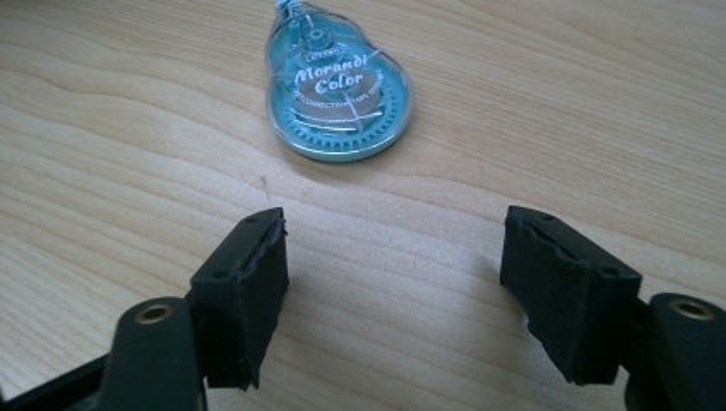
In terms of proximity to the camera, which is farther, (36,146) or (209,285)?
(36,146)

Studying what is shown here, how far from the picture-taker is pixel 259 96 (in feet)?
0.480

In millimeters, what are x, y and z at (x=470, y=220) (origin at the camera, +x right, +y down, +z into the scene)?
(34, 5, 118)

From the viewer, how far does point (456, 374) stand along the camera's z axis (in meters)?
0.095

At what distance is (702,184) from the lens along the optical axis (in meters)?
0.125

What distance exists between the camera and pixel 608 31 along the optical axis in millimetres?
168

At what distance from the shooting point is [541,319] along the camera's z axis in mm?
76

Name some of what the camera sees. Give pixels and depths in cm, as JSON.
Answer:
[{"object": "teal correction tape dispenser", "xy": [338, 95], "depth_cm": 12.7}]

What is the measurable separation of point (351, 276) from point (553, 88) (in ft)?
0.369

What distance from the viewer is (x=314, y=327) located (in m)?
0.101

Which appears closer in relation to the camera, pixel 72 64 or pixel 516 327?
pixel 516 327

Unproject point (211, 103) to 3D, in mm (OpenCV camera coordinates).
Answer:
(-59, -40, 144)

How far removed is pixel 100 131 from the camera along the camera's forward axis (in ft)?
0.450

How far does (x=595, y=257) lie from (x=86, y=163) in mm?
154

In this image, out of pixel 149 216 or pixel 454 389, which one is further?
pixel 149 216

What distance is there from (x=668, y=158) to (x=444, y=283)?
0.317ft

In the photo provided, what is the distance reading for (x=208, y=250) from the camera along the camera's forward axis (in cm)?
11.3
